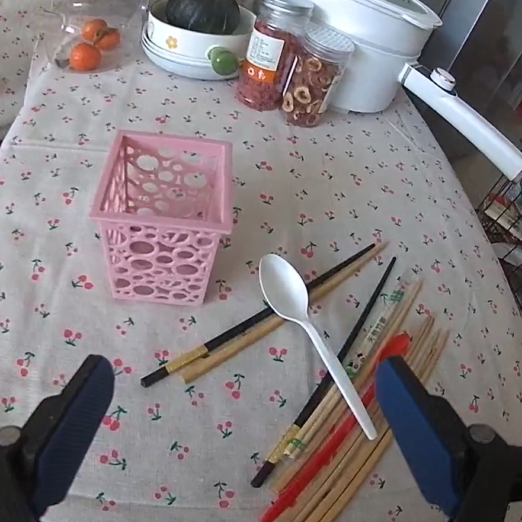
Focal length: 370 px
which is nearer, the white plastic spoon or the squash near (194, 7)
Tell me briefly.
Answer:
The white plastic spoon, by the look of it.
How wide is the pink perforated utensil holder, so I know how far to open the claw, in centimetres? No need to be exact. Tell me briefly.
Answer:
My estimate is 8 cm.
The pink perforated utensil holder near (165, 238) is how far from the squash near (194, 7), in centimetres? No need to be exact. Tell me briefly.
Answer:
Just about 34 cm.
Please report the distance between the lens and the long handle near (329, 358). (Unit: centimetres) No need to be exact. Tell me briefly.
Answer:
Close to 25 cm.
